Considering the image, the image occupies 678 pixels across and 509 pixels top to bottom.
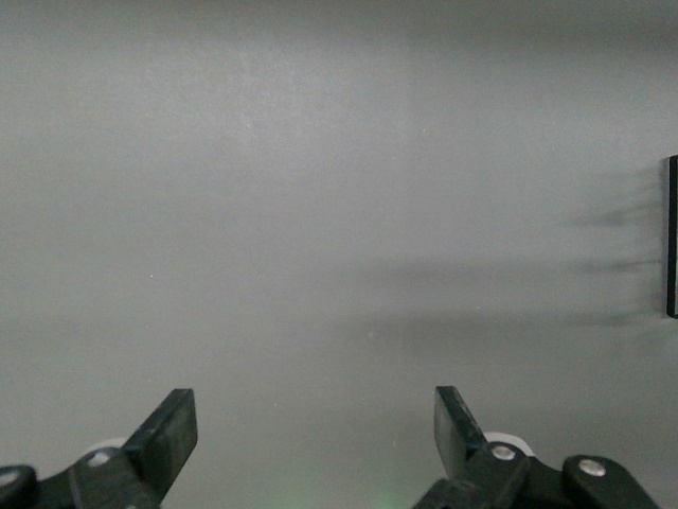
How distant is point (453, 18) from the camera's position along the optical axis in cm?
50.7

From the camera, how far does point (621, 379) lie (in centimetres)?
60.3

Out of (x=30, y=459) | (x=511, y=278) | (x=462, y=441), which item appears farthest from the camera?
(x=30, y=459)

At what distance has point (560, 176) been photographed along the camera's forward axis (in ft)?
1.786

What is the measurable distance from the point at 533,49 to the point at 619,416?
54.2 cm

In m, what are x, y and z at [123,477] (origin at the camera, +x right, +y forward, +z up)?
(-0.052, 0.096, -0.052)

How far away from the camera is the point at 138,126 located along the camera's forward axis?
53.9cm

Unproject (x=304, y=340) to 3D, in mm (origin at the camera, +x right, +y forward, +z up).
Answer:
(-55, 598, -119)

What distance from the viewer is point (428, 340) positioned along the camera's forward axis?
595 mm

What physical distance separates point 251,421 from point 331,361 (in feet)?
0.521

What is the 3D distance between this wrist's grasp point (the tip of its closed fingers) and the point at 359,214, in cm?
41.4

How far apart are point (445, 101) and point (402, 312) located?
0.289m

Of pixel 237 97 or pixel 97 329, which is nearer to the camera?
pixel 237 97

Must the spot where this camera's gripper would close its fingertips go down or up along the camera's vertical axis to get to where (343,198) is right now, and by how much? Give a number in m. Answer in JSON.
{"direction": "up", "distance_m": 0.143}

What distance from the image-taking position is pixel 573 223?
557mm

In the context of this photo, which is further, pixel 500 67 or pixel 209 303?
pixel 209 303

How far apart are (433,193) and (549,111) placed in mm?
179

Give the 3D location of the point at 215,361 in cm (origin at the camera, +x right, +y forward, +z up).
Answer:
(-18.7, 60.6, -15.1)

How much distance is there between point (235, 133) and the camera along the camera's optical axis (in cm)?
53.8

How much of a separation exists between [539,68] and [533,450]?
1.805 ft

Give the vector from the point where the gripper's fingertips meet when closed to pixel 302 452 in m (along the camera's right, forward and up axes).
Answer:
(-0.052, 0.471, -0.238)

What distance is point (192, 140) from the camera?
54.1 centimetres

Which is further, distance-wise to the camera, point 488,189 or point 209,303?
point 209,303

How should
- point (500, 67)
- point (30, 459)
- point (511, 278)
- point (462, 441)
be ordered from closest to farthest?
point (462, 441), point (500, 67), point (511, 278), point (30, 459)

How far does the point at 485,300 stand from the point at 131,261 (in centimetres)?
50.3

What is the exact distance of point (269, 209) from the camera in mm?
558

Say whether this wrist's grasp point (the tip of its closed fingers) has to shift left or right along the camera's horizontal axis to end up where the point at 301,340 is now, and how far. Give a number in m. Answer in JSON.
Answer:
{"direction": "left", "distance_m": 0.049}
